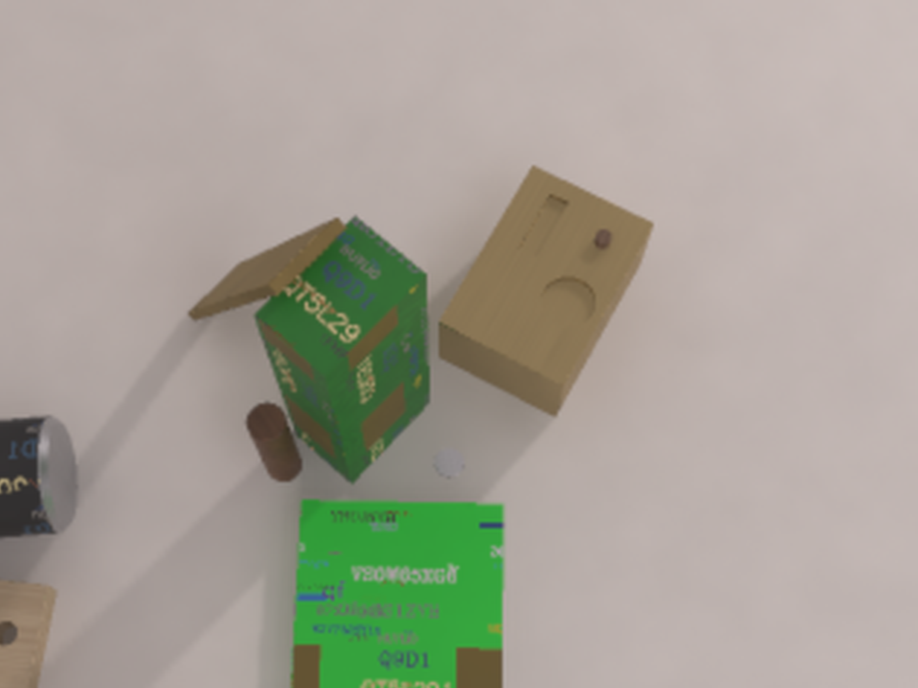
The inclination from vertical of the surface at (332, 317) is 90 deg.
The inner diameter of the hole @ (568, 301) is 35 mm.
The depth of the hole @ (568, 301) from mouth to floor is 5 mm.
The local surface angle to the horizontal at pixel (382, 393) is 90 deg.
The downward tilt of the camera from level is 68 deg.
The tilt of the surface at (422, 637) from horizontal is 0 deg.
